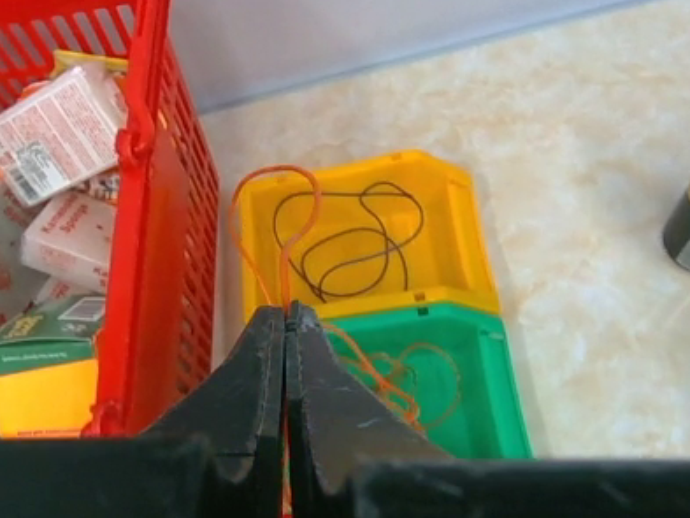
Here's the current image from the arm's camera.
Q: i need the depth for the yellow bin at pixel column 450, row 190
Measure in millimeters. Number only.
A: 534
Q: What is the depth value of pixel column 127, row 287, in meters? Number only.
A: 0.327
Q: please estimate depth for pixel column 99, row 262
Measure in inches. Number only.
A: 17.9
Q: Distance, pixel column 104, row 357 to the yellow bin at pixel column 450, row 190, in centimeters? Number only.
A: 30.8
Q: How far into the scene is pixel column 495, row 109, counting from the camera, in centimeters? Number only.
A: 60.9
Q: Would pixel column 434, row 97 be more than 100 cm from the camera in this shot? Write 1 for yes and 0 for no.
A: 0
